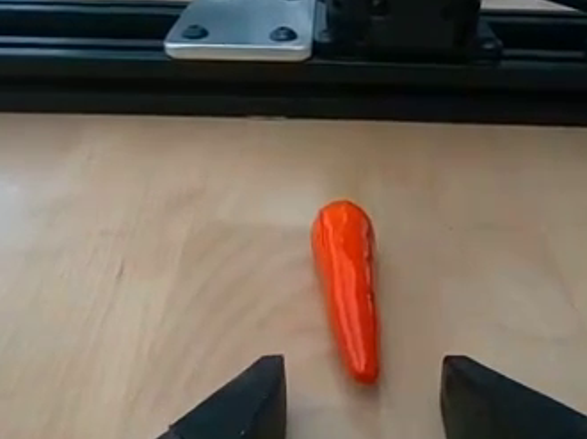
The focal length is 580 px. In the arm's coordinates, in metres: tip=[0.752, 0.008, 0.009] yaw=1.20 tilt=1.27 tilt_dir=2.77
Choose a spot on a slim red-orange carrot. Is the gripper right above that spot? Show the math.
Slim red-orange carrot: at (347, 290)
Going straight down, the gripper lands at: (364, 424)
Gap right in the picture ≈ -0.003 m
Gap up in the picture ≈ 0.024 m
Picture right, in the arm's axes = (cos(yaw), sin(yaw)) = (cos(1.20), sin(1.20)) = (0.362, 0.932)
Picture up, in the arm's axes = (-sin(yaw), cos(yaw)) = (-0.932, 0.362)
Move = gap right * picture right + gap up * picture up = -0.003 * (0.362, 0.932) + 0.024 * (-0.932, 0.362) = (-0.023, 0.006) m
Target = tip + move = (0.752, 0.008) + (-0.023, 0.006) = (0.729, 0.014) m
Length of the move = sqrt((-0.023)^2 + 0.006^2) = 0.024 m
Lined up (within 0.02 m)? 0.024 >= 0.02, so no
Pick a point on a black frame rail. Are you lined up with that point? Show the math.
Black frame rail: at (273, 87)
Going straight down, the gripper lands at: (364, 424)
Gap right in the picture ≈ -0.024 m
Gap up in the picture ≈ 0.124 m
Picture right, in the arm's axes = (cos(yaw), sin(yaw)) = (cos(1.20), sin(1.20)) = (0.362, 0.932)
Picture up, in the arm's axes = (-sin(yaw), cos(yaw)) = (-0.932, 0.362)
Move = gap right * picture right + gap up * picture up = -0.024 * (0.362, 0.932) + 0.124 * (-0.932, 0.362) = (-0.124, 0.023) m
Target = tip + move = (0.752, 0.008) + (-0.124, 0.023) = (0.628, 0.031) m
Length of the move = sqrt((-0.124)^2 + 0.023^2) = 0.126 m
Lined up (within 0.02 m)? 0.126 >= 0.02, so no
